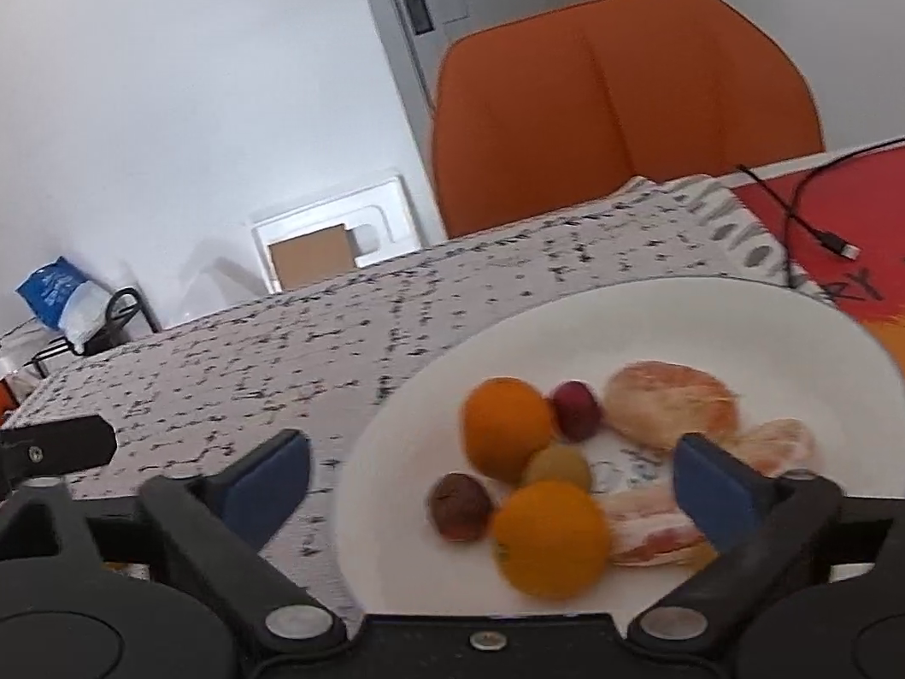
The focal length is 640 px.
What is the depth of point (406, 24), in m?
1.55
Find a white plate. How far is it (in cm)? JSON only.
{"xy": [813, 338], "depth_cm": 22.4}
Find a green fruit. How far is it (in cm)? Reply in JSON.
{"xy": [558, 466], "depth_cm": 21.6}
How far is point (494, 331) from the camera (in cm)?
29.6
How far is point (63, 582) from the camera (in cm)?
5.4
